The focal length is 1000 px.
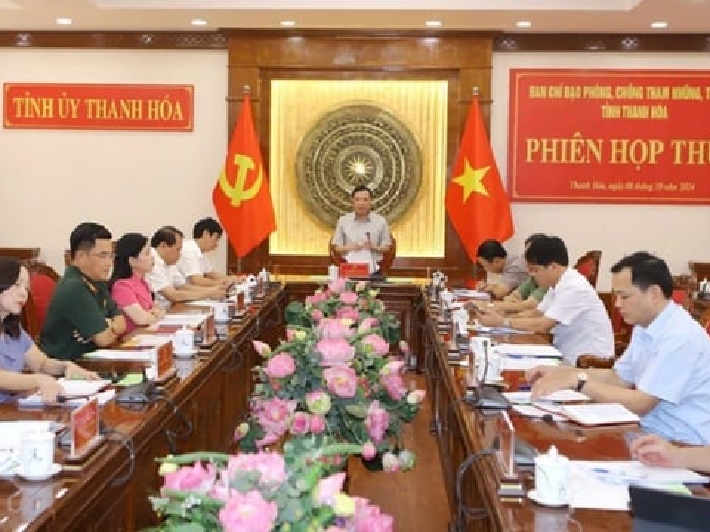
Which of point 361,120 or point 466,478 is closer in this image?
point 466,478

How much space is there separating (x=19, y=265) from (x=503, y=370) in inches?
62.4

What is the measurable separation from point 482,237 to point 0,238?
12.5 feet

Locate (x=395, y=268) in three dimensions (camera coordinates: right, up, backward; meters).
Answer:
(0.32, -0.02, -7.87)

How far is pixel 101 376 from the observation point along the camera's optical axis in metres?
3.10

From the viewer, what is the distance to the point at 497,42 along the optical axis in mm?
7706

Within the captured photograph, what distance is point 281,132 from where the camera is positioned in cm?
794

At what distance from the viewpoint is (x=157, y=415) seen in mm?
2628

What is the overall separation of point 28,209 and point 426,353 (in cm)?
380

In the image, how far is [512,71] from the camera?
7759 millimetres

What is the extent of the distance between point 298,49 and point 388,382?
5429 mm

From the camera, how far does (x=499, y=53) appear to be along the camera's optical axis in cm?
775

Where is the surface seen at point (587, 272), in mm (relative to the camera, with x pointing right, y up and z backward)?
(1604, -46, -6949)

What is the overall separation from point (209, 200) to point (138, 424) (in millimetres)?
5575

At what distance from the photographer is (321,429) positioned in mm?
2343

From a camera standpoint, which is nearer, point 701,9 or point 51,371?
point 51,371

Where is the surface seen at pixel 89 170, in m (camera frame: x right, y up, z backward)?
(-2.11, 0.76, -7.93)

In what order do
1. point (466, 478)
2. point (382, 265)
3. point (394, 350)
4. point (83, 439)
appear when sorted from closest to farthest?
point (83, 439) → point (466, 478) → point (394, 350) → point (382, 265)

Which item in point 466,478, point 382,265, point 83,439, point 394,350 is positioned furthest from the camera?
point 382,265

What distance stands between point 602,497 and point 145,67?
6.58 meters

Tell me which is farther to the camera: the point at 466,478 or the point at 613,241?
the point at 613,241

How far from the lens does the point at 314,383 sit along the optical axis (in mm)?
2526

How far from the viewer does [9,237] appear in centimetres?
797
